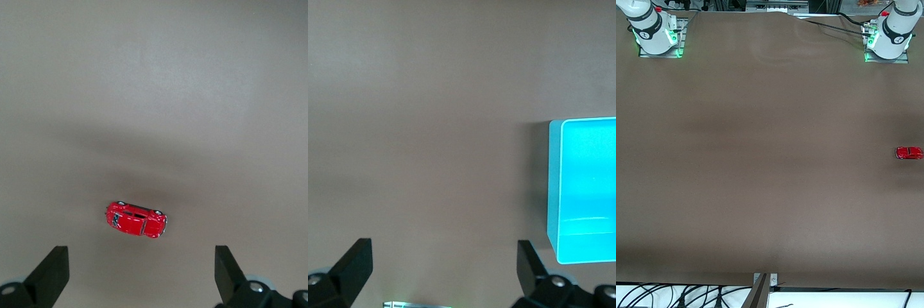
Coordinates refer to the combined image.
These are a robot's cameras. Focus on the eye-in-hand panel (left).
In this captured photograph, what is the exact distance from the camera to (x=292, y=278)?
0.430m

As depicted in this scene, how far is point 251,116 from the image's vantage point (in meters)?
0.380

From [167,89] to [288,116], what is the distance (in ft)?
0.628

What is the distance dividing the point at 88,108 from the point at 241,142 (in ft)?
0.798

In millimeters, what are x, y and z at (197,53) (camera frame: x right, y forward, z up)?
(65, 366, 148)

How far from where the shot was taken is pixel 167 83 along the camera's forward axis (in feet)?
1.233

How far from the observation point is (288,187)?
39.9 cm

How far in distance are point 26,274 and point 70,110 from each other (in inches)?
11.93

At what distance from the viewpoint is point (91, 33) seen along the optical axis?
0.363 meters

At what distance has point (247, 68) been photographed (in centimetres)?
36.7

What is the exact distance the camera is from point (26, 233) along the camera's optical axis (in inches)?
16.65

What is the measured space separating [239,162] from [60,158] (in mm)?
285

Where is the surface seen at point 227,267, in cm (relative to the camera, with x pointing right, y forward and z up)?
(3.7, 12.2, -5.7)

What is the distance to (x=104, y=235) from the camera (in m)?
0.421
